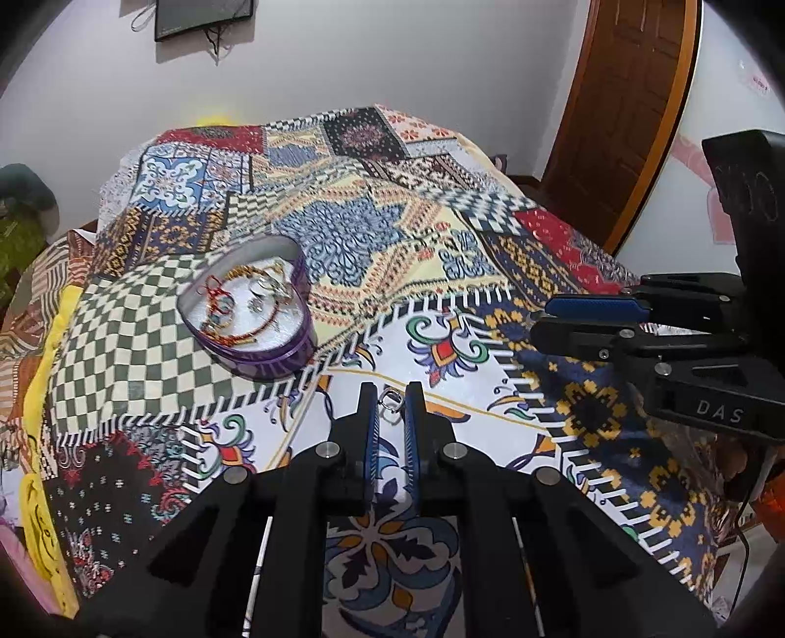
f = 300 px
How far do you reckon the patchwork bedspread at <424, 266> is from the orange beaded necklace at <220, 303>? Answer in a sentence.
Measured point to point, the patchwork bedspread at <424, 266> and the orange beaded necklace at <220, 303> are 0.145m apart.
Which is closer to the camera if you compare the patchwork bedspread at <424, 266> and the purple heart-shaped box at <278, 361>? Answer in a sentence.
For the patchwork bedspread at <424, 266> versus the purple heart-shaped box at <278, 361>, closer to the camera is the purple heart-shaped box.
